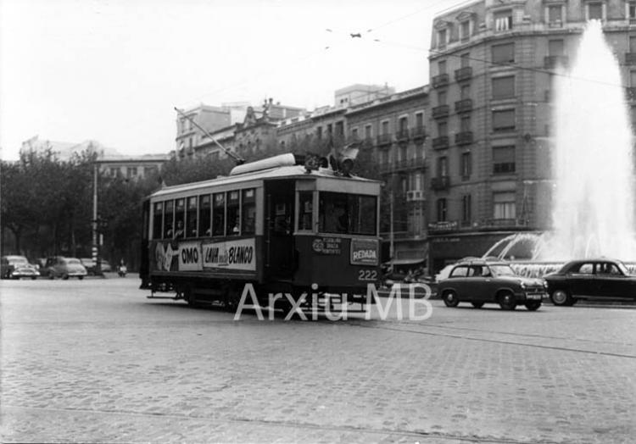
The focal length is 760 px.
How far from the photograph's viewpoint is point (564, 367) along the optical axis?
384 inches

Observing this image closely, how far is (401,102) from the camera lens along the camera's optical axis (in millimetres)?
63844

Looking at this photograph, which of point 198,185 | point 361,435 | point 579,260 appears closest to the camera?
point 361,435

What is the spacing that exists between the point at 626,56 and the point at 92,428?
52.2 m

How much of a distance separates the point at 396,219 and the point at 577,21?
66.6 ft

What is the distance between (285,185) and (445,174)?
4400 centimetres

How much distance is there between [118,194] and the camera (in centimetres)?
6919

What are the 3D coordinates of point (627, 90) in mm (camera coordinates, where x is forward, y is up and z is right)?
(51250, 8892, 20843)

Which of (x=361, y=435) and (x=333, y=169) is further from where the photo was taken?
(x=333, y=169)

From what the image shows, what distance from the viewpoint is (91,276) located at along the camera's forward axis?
5903 cm

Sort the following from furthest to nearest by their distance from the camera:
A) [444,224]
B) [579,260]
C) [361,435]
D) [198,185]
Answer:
1. [444,224]
2. [579,260]
3. [198,185]
4. [361,435]

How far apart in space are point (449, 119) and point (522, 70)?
7.57 meters

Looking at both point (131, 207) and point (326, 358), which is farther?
point (131, 207)

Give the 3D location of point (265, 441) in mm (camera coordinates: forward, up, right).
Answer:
(5727, -1652, -393)

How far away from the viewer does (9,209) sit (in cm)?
5944

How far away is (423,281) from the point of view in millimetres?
34500

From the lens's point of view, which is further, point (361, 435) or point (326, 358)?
point (326, 358)

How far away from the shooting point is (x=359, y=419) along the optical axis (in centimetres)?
652

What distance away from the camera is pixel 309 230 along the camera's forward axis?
16.7 meters

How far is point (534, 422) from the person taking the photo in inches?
257

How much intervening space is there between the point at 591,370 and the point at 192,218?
13.1 m

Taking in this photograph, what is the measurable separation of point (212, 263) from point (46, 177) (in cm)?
4655

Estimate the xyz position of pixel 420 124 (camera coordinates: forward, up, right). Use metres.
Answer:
(62.03, 7.92, 8.34)
